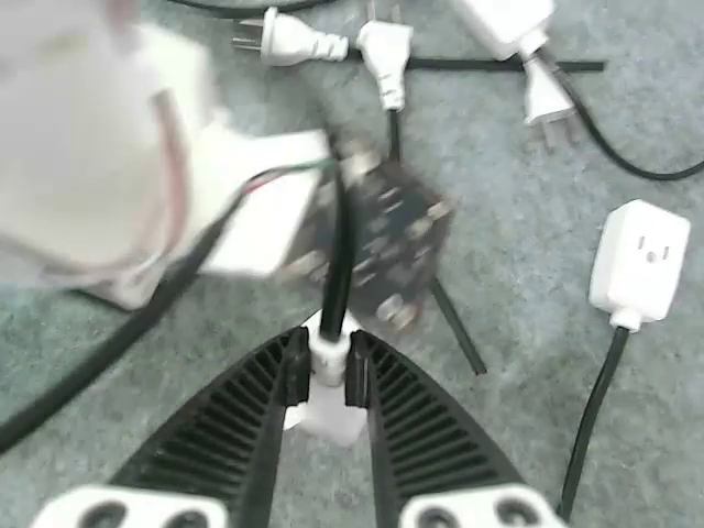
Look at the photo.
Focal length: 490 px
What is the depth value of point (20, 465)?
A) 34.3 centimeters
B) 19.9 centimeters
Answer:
B) 19.9 centimeters
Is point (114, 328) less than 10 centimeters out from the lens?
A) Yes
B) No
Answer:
B) No
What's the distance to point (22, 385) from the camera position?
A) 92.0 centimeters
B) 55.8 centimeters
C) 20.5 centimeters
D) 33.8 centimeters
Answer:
C) 20.5 centimeters
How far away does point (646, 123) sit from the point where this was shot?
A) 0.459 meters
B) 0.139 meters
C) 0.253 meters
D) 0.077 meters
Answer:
C) 0.253 meters
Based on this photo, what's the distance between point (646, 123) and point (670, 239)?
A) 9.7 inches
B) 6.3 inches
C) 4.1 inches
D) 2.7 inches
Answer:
D) 2.7 inches
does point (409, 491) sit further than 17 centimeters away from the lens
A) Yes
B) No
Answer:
B) No
